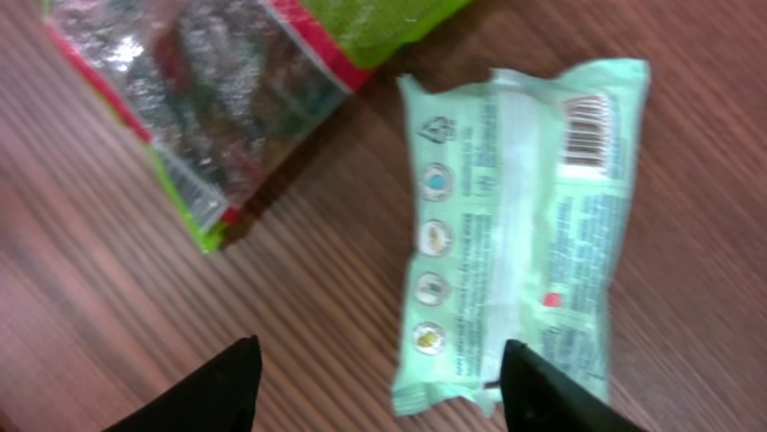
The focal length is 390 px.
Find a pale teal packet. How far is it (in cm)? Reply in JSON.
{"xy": [525, 139], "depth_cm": 12.4}
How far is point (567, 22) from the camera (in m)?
0.145
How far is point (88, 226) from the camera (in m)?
0.181
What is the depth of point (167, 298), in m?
0.180
